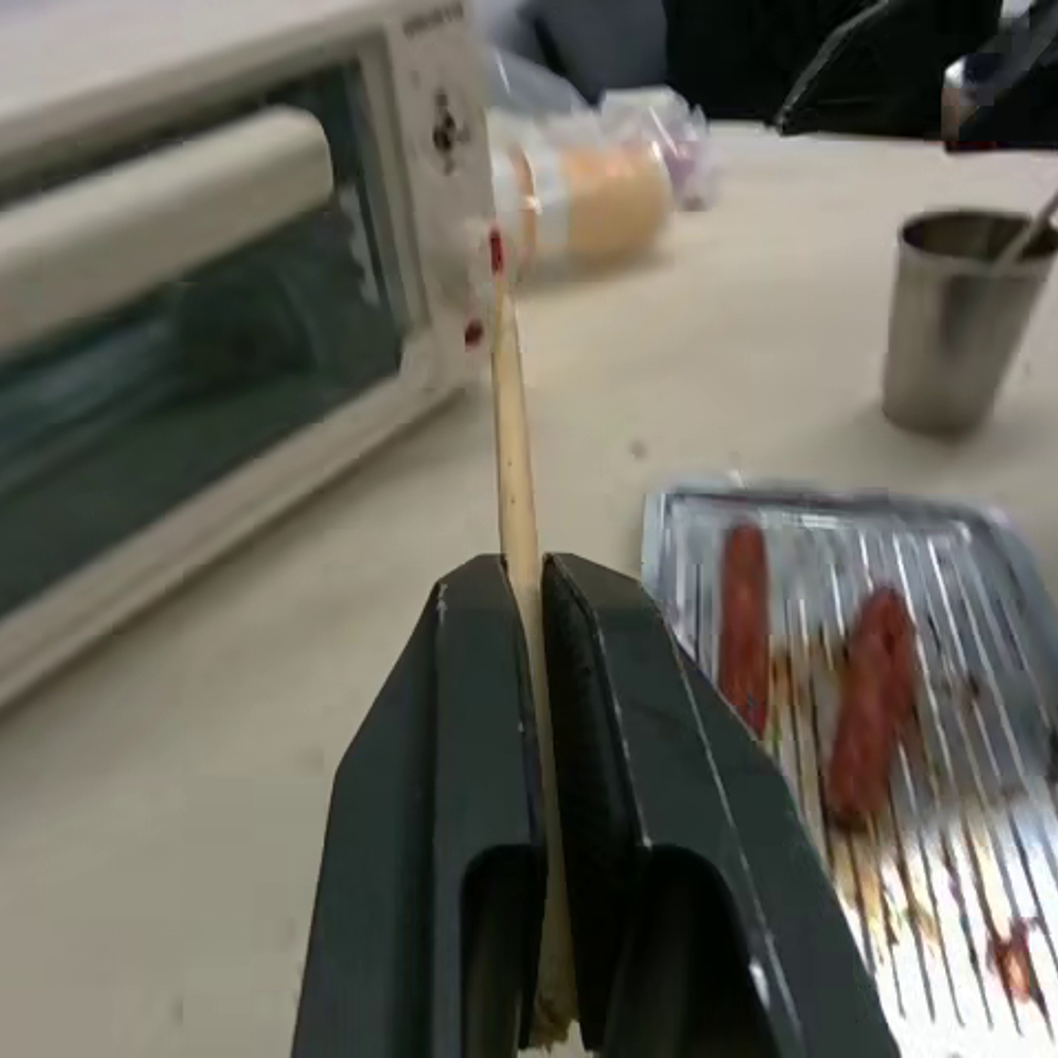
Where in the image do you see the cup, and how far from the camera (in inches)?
column 948, row 320, 14 inches
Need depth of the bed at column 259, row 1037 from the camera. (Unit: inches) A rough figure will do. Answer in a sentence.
This image doesn't seem to have a bed in it.
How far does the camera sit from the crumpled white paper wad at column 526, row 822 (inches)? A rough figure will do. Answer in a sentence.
I can't tell, because I don't see any crumpled white paper wad.
